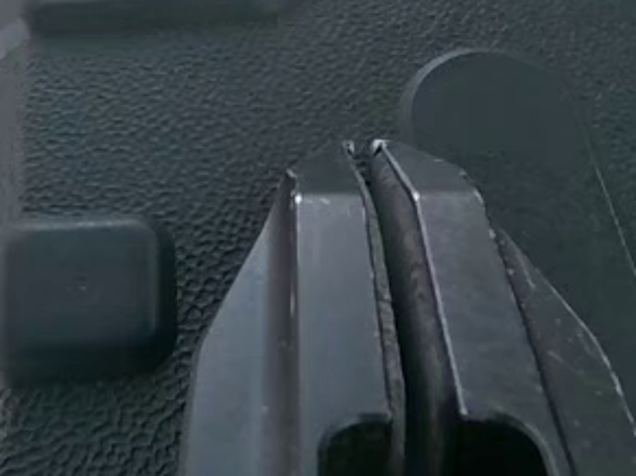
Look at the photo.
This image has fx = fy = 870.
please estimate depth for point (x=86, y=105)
It's about 0.103 metres away.
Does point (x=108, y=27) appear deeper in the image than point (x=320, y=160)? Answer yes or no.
Yes
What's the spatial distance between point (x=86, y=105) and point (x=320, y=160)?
About 0.034 metres.
